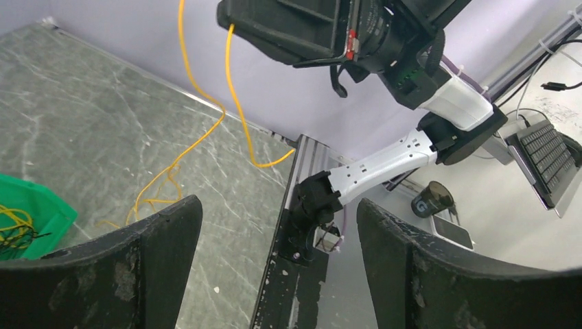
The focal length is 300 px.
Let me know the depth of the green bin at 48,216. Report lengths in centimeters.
44.9 cm.

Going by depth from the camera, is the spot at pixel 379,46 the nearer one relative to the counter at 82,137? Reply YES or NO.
YES.

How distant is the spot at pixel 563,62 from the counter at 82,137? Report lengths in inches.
37.7 in.

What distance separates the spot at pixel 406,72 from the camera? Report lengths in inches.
12.0 in.

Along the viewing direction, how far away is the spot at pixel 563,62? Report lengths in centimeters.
58.0 cm.

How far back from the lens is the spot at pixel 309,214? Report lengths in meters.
0.574 m.

